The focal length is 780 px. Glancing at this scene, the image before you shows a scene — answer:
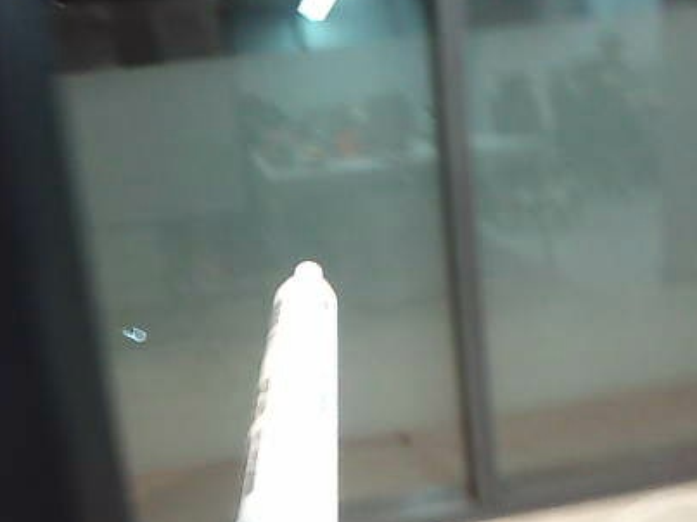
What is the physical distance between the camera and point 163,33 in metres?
1.621

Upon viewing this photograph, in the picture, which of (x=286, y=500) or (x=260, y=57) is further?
(x=260, y=57)

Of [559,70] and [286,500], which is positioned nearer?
[286,500]

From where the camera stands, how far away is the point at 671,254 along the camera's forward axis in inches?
73.18

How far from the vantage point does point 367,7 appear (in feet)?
5.443

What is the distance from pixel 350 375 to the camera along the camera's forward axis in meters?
1.848

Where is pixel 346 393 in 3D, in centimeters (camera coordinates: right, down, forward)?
(-0.4, 31.5, 185.7)

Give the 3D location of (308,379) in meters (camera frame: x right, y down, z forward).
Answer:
(-0.007, 0.022, 0.143)

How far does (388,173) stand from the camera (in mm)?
1746

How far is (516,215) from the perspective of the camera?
1789 millimetres

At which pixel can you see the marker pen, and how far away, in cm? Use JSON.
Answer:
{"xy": [286, 484], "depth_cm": 11.2}

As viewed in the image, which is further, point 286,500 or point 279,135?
point 279,135

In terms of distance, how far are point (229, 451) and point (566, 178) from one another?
1.006 m

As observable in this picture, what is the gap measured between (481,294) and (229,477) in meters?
0.743

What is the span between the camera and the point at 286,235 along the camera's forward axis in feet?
5.740

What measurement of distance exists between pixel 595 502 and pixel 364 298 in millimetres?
784

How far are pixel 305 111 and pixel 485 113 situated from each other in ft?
1.280

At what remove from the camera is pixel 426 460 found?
1919 millimetres
